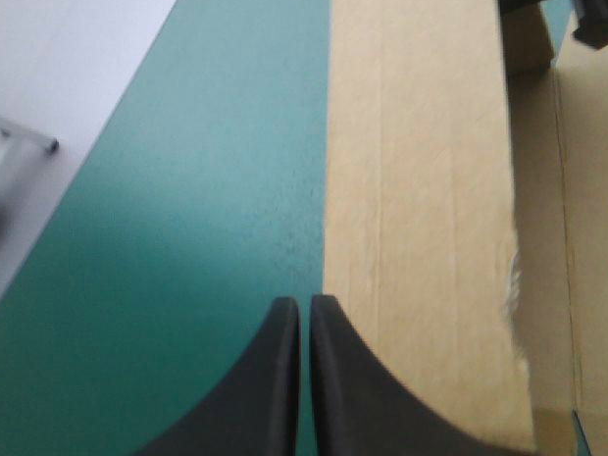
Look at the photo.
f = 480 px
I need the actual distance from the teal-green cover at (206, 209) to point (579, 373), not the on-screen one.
35.4 centimeters
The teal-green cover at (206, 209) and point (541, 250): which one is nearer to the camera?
Point (541, 250) is closer to the camera.
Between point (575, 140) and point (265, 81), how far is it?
That's roughly 29.8 centimeters.
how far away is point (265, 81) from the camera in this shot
51.2 centimeters.
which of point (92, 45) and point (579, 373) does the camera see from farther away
Point (92, 45) is further away.
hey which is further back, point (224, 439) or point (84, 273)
Point (84, 273).
